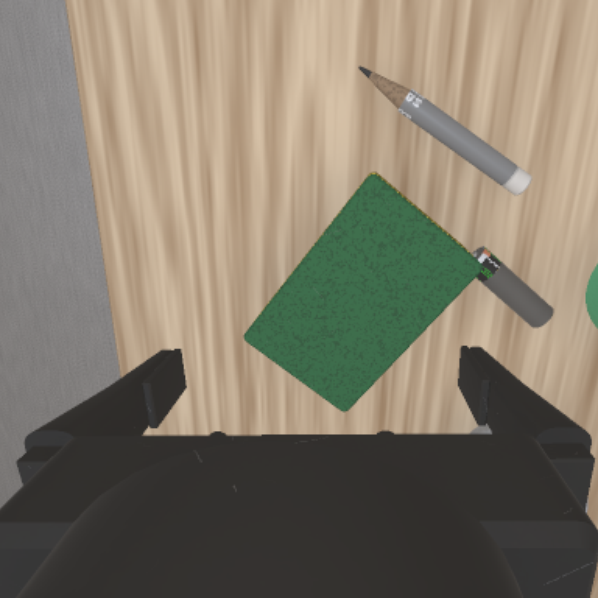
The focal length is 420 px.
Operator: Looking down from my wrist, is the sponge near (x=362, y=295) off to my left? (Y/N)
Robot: N
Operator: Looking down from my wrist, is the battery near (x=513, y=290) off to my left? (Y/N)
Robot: N
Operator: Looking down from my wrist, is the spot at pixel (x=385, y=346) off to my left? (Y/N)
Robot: N
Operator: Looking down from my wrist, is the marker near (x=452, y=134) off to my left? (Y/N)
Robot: N
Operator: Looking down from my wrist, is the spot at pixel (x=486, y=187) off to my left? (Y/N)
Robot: N
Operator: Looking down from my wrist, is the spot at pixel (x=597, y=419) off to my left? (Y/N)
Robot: N
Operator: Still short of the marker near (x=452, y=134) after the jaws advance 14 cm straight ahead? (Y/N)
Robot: N
